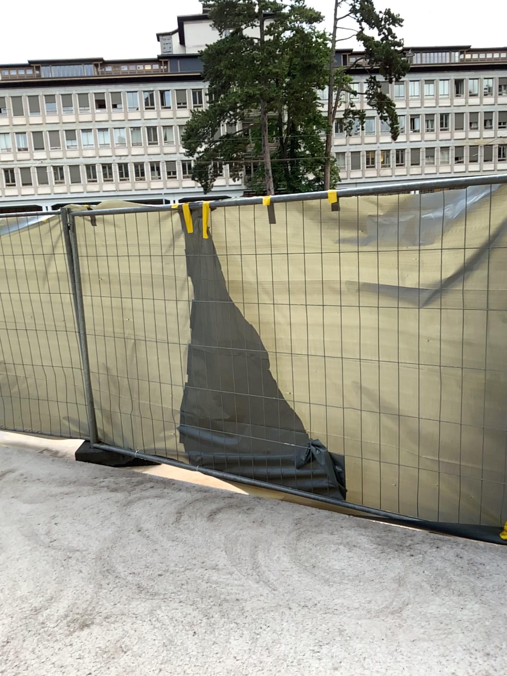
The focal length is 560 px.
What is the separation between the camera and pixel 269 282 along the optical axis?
3457 millimetres

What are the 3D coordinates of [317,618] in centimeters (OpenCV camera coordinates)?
(25, 113, 226)

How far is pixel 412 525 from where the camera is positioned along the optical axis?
9.70 feet

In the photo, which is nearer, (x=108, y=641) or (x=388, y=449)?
(x=108, y=641)

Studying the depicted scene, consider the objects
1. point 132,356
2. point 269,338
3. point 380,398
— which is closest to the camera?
point 380,398

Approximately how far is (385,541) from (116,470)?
6.74ft

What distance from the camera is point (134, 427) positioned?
4336 millimetres

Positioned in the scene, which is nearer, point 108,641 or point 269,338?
point 108,641

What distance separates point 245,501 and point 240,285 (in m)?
1.33

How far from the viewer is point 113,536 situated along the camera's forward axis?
9.96 feet

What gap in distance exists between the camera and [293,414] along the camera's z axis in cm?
361

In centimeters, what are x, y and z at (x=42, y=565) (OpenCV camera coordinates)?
(-106, 114, 281)

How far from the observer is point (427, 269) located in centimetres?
284

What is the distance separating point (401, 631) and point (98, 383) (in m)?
3.12

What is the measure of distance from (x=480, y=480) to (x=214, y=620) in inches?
61.1

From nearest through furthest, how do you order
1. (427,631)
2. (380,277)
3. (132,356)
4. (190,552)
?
(427,631) → (190,552) → (380,277) → (132,356)

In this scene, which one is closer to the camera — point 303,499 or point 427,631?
point 427,631

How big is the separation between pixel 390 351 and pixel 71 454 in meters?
2.70

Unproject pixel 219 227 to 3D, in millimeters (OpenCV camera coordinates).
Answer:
(-219, -673, 3479)

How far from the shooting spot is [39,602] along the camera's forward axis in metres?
2.50

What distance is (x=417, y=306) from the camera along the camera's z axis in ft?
9.69

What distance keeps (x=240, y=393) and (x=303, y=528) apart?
102 cm

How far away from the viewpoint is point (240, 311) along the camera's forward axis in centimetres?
362
